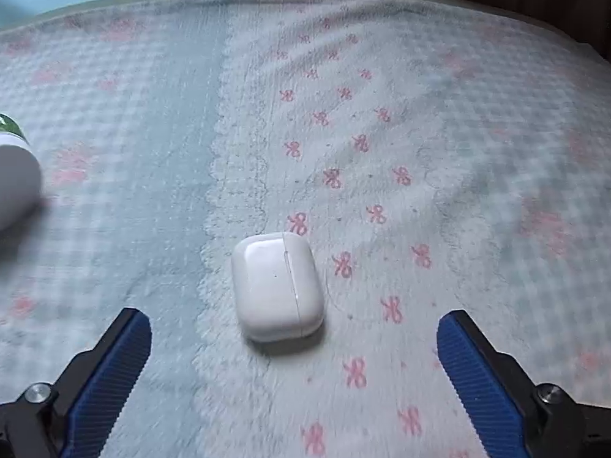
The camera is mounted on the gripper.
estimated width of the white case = 4.6 cm
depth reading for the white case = 18.8 cm
